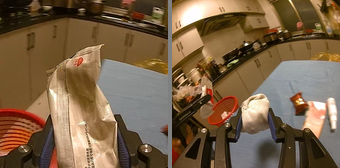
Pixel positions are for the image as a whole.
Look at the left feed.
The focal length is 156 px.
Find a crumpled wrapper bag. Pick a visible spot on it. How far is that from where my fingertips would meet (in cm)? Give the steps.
Where the fingertips would meet: at (84, 119), depth ~ 13.1 cm
Crumpled wrapper bag: at (86, 120), depth ~ 10.6 cm
Ahead = object depth - fingertip depth = 10.6 - 13.1 = -2.5 cm
Right of the fingertips ~ 0.1 cm
Down from the fingertips ~ -0.5 cm
Straight-line distance = sqrt(ahead**2 + right**2 + down**2) = sqrt((-2.5)**2 + 0.1**2 + (-0.5)**2) = 2.6 cm
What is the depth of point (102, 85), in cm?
47.9
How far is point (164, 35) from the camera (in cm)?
151.3
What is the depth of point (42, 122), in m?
0.296
